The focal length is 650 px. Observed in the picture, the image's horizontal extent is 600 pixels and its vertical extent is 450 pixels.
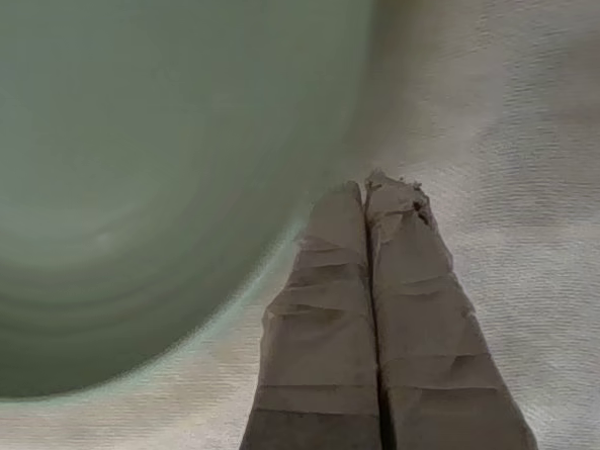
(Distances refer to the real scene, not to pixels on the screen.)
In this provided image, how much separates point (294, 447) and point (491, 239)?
7.1 cm

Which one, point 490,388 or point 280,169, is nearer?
point 490,388

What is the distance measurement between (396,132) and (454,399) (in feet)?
0.225

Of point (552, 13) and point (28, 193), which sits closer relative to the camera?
point (552, 13)

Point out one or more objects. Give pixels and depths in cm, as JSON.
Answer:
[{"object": "green plate", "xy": [16, 121], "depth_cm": 17.4}]

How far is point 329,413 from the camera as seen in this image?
3.11 inches

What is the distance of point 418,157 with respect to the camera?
0.133m

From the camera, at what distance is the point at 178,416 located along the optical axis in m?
0.162

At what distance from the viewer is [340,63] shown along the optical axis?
5.39 inches

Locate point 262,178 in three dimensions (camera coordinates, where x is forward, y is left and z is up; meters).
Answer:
(0.147, 0.008, 0.010)

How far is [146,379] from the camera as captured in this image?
6.44 inches

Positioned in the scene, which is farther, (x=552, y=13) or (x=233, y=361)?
(x=233, y=361)

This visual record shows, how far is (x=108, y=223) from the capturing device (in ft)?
0.540

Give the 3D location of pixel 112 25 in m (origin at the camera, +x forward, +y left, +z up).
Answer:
(0.162, 0.046, 0.049)

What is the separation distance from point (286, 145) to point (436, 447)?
0.085 metres

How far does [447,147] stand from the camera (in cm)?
13.0

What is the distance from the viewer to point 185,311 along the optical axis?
0.518 ft

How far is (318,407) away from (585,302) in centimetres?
7.1
